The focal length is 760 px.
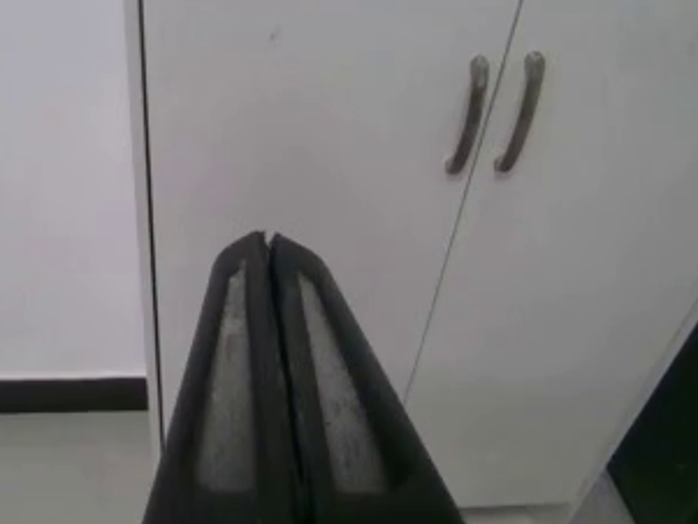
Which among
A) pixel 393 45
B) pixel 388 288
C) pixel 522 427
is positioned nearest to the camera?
pixel 393 45

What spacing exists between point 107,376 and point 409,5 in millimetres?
765

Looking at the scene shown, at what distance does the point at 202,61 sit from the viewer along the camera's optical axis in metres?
0.481

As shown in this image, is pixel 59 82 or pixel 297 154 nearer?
pixel 297 154

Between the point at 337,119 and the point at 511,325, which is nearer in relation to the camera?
the point at 337,119

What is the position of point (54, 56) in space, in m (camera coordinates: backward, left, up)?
(-0.741, 0.299, 0.210)

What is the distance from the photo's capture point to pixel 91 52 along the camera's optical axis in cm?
74.8

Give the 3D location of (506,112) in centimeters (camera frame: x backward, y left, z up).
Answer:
(-57.1, -10.7, 10.5)

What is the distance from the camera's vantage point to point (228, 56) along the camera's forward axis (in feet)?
1.588

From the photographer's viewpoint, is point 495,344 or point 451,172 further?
point 495,344

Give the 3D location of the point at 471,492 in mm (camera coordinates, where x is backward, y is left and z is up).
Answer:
(-931, -140, -273)

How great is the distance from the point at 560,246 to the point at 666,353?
200mm

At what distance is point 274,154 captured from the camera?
54.4cm

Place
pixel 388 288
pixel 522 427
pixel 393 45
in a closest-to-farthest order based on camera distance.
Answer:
pixel 393 45 < pixel 388 288 < pixel 522 427

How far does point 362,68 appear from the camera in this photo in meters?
0.517

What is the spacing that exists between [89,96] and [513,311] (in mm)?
476

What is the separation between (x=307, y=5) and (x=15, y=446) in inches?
32.60

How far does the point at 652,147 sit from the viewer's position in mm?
620

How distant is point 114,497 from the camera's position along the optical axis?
100.4 centimetres

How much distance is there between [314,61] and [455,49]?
3.72 inches

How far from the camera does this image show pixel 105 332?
1.013 metres

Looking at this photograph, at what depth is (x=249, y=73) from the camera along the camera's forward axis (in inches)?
19.51

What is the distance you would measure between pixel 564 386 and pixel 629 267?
0.158 metres
